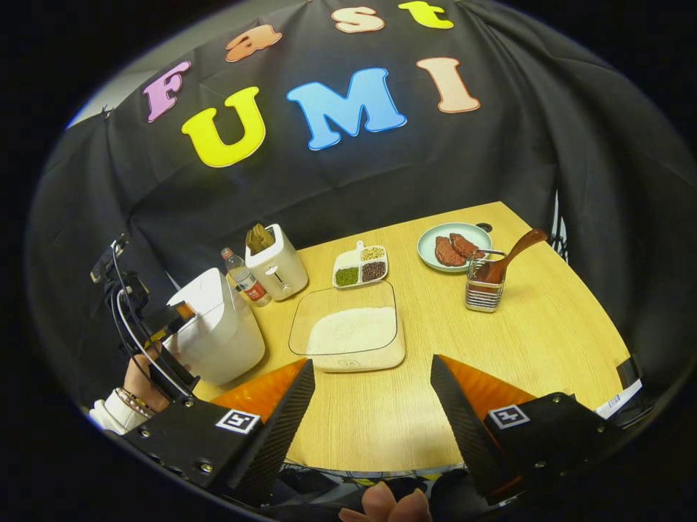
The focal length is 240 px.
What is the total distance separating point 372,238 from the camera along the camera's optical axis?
751mm

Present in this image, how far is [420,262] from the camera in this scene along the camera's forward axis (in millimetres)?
584

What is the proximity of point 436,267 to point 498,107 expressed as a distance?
0.741 m

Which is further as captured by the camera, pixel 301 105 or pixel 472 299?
pixel 301 105

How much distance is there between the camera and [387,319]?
46.1 centimetres

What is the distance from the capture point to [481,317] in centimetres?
39.5

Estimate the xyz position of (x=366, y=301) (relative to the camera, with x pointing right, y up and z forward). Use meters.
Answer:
(0.038, -0.099, 0.505)

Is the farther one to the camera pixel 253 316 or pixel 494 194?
pixel 494 194

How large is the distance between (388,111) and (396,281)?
625 mm

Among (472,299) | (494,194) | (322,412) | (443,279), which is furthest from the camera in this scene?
(494,194)

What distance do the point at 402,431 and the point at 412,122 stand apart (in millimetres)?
924

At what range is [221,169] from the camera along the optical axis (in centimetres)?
69.4

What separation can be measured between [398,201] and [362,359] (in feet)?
2.126

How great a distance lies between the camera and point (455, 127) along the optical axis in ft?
2.082

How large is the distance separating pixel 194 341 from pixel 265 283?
273 millimetres

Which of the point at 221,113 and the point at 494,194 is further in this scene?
the point at 494,194

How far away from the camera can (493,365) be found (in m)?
0.309

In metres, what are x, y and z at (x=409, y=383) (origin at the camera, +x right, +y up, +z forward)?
(0.100, -0.241, 0.346)

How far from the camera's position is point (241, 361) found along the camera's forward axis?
0.444m

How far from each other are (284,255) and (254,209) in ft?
1.114

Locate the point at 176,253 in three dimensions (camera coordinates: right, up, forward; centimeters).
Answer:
(-79.1, 4.4, 86.1)

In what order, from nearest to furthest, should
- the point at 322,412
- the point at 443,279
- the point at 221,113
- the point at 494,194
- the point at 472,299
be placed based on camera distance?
1. the point at 322,412
2. the point at 472,299
3. the point at 443,279
4. the point at 221,113
5. the point at 494,194

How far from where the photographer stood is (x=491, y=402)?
73mm
